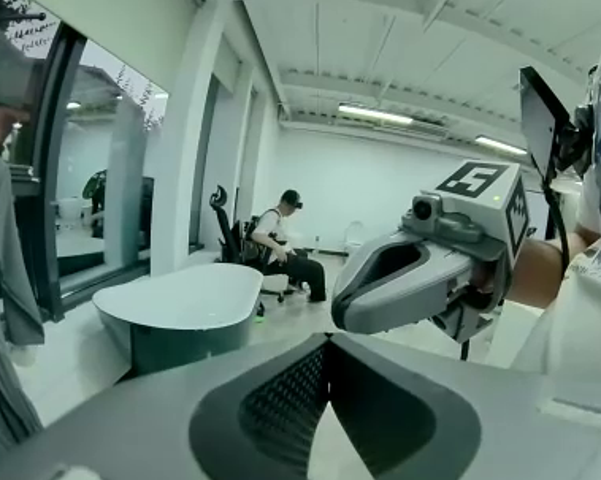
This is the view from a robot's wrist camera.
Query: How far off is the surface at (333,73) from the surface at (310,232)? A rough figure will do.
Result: about 2.5 meters
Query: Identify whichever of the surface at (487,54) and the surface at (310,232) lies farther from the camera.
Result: the surface at (310,232)
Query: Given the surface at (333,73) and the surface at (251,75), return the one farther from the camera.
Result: the surface at (333,73)
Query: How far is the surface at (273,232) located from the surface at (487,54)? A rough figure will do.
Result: about 2.7 meters
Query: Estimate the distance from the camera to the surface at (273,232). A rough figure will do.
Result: about 2.1 meters
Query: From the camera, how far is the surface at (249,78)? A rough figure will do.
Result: about 2.2 meters
